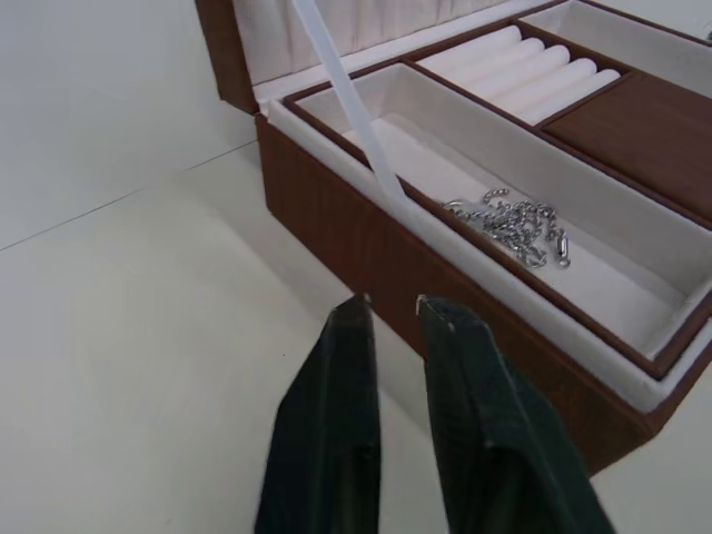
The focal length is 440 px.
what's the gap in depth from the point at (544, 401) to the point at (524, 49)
154 millimeters
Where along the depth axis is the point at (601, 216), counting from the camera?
158 millimeters
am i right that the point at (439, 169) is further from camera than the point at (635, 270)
yes
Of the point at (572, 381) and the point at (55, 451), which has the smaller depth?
the point at (572, 381)
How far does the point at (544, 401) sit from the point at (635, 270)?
115 millimeters
